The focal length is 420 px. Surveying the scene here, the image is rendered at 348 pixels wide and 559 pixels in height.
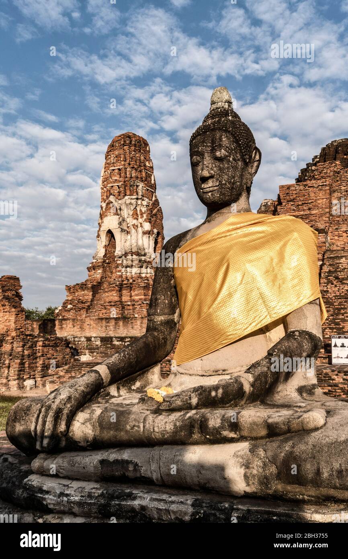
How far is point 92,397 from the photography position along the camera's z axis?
3.00 m

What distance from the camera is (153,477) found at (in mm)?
2396

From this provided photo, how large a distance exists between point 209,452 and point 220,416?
0.20m

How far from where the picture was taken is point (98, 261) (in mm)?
22266

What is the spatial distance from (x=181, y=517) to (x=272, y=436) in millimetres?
632

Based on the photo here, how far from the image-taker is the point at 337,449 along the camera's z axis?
6.59 feet

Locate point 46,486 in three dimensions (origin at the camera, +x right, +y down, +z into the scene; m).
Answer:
(-0.76, 1.23, 2.51)

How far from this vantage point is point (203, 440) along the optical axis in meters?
2.37

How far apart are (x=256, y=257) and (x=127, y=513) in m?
1.87

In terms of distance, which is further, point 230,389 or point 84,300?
point 84,300

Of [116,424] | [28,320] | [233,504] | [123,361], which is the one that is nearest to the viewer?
[233,504]

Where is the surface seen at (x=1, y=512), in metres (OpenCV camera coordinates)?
(-1.08, 1.46, 2.64)

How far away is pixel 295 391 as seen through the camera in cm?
289

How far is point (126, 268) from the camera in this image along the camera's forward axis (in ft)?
71.5

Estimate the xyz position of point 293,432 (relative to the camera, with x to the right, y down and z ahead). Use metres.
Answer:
(0.63, 0.80, 2.20)

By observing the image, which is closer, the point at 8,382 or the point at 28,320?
the point at 8,382

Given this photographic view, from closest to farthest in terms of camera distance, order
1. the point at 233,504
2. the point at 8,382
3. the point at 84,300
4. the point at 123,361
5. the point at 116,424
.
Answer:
the point at 233,504 < the point at 116,424 < the point at 123,361 < the point at 8,382 < the point at 84,300

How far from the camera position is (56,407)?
2643mm

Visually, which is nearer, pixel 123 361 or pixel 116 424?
pixel 116 424

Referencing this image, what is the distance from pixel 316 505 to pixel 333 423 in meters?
0.40

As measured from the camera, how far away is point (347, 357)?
852cm

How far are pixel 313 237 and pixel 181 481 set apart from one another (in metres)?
1.95

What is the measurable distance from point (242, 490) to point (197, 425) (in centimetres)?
40
